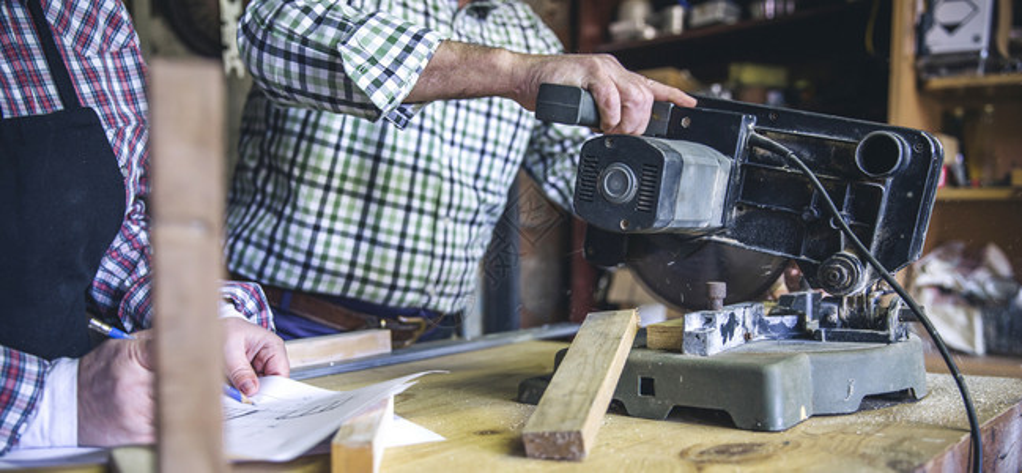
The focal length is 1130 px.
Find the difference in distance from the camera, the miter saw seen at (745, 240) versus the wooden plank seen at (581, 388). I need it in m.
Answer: About 0.26 metres
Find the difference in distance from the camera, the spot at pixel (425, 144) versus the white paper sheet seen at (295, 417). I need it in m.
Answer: About 0.79 metres
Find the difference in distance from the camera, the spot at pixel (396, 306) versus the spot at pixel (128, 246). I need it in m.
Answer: About 0.49 metres
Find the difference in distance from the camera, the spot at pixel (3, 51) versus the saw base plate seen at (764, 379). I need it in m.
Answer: About 0.19 metres
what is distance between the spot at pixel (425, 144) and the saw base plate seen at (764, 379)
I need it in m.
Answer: About 0.92 metres
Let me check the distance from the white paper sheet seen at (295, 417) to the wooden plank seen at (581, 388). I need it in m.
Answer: About 0.29 metres
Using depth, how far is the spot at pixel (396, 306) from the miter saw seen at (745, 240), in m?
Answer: About 0.77 metres
